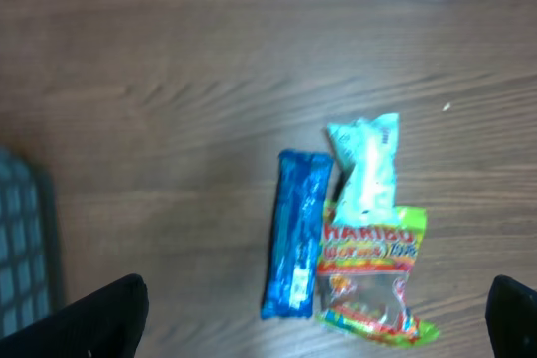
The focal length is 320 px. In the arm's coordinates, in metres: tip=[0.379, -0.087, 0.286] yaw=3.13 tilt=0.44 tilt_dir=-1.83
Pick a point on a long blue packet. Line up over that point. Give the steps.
Long blue packet: at (305, 167)
Going straight down, the gripper lands at: (283, 202)
Error right in the image ~ 0.024 m
Error up in the image ~ 0.040 m
Image right, in the arm's axes = (cos(yaw), sin(yaw)) = (cos(3.13), sin(3.13)) = (-1.000, 0.012)
Image up, in the arm's axes = (-sin(yaw), cos(yaw)) = (-0.012, -1.000)
Move = error right * image right + error up * image up = 0.024 * (-1.000, 0.012) + 0.040 * (-0.012, -1.000) = (-0.024, -0.040) m
New position = tip + move = (0.379, -0.087) + (-0.024, -0.040) = (0.355, -0.127) m
Length of the move = sqrt((-0.024)**2 + (-0.040)**2) = 0.047 m
Lined up to begin with (within 0.02 m)? 0.047 >= 0.02, so no
